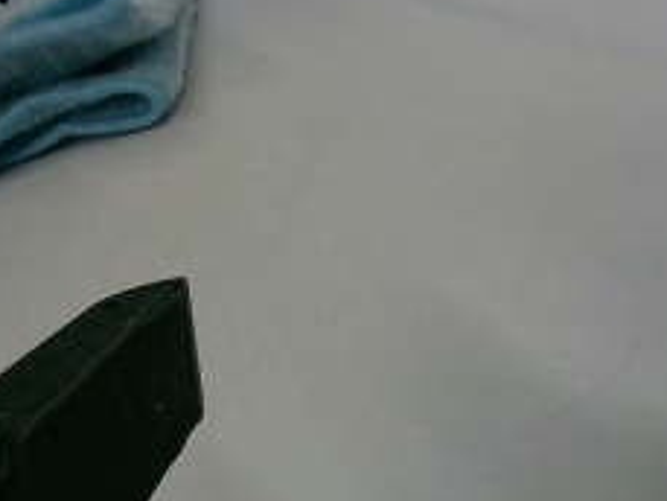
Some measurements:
Measured from the camera, is the spot at (438, 301) farther than the towel at (30, 68)?
no

Measured from the camera, is the spot at (339, 74) farther than the spot at (377, 167)?
yes

Measured from the camera, is the spot at (578, 246) farther than the spot at (613, 429)?
yes

How far apart, point to point, are the spot at (613, 429) and the towel at (30, 68)? Give it in m.
0.229 m

Please tell me the depth of the spot at (129, 406) as seen from the camera. Give it in m.
0.079 m

How far apart are the spot at (377, 167) and the spot at (438, 301) in real space, point to point? Give it in m.
0.057 m

